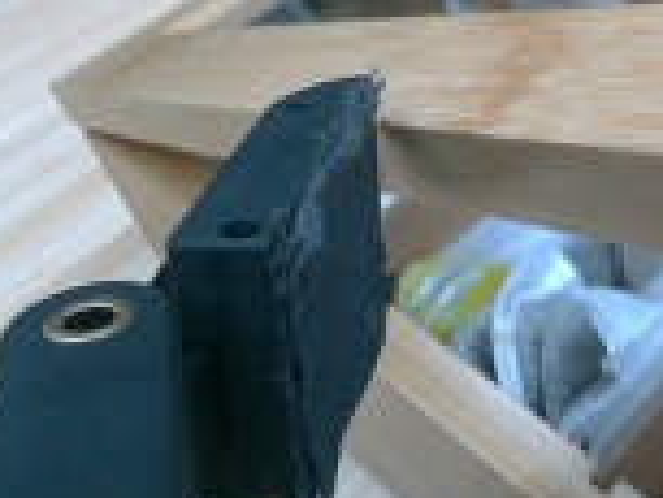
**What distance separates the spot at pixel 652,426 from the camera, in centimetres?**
Depth: 15.6 cm.

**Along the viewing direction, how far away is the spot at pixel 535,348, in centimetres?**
18.3 cm from the camera.

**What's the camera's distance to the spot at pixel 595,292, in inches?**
That's 7.3 in.

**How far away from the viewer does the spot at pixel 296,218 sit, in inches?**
The spot at pixel 296,218 sits about 3.3 in away.

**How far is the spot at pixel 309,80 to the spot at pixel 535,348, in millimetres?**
Roughly 68 mm in a straight line.

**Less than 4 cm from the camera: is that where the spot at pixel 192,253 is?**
no

